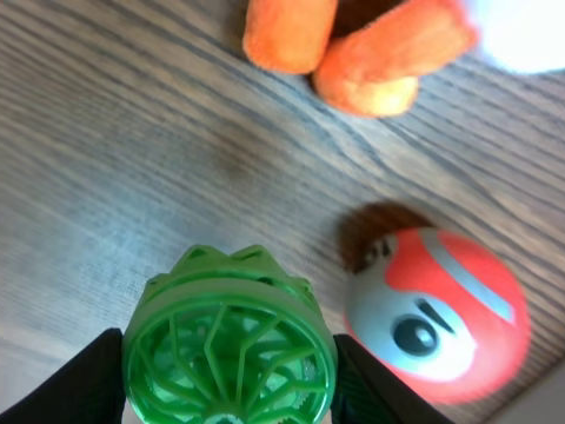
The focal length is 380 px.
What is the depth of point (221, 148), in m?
0.144
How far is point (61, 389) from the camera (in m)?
0.064
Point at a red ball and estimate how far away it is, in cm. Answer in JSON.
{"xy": [437, 317], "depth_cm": 11.2}
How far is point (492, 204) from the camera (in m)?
0.151
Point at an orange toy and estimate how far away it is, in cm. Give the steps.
Location: (372, 64)
Opposite edges: (250, 58), (456, 58)
Apparent size = 456 - 250 = 206 px
True size ≈ 5.3 cm
Depth = focal length × true size / apparent size = 380 × 5.3 / 206 = 9.8 cm
